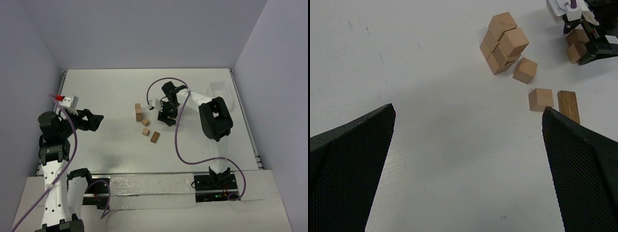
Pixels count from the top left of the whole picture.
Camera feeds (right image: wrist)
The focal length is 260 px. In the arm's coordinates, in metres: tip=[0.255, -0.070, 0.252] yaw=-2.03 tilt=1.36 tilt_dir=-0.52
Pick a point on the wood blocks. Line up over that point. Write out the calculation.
Wood blocks: pixel (525, 70)
Spot straight below the gripper: (430, 168)
Error right in the image ≈ 0.143 m
Error up in the image ≈ 0.161 m
Image right, in the arm's axes = (cos(yaw), sin(yaw)) = (cos(-2.03), sin(-2.03)) = (-0.443, -0.896)
Image up, in the arm's axes = (-sin(yaw), cos(yaw)) = (0.896, -0.443)
Move = error right × image right + error up × image up = 0.143 × (-0.443, -0.896) + 0.161 × (0.896, -0.443) = (0.081, -0.199) m
New position = tip + move = (0.255, -0.070) + (0.081, -0.199) = (0.336, -0.269) m
Length of the move = √(0.081² + (-0.199)²) = 0.215 m
Lined up before the move (within 0.02 m)? 0.215 ≥ 0.02, so no
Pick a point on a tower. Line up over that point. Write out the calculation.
Tower: pixel (500, 43)
Spot straight below the gripper: (430, 168)
Error right in the image ≈ 0.088 m
Error up in the image ≈ 0.182 m
Image right, in the arm's axes = (cos(yaw), sin(yaw)) = (cos(-2.03), sin(-2.03)) = (-0.443, -0.896)
Image up, in the arm's axes = (-sin(yaw), cos(yaw)) = (0.896, -0.443)
Move = error right × image right + error up × image up = 0.088 × (-0.443, -0.896) + 0.182 × (0.896, -0.443) = (0.124, -0.159) m
New position = tip + move = (0.255, -0.070) + (0.124, -0.159) = (0.379, -0.229) m
Length of the move = √(0.124² + (-0.159)²) = 0.202 m
Lined up before the move (within 0.02 m)? 0.202 ≥ 0.02, so no
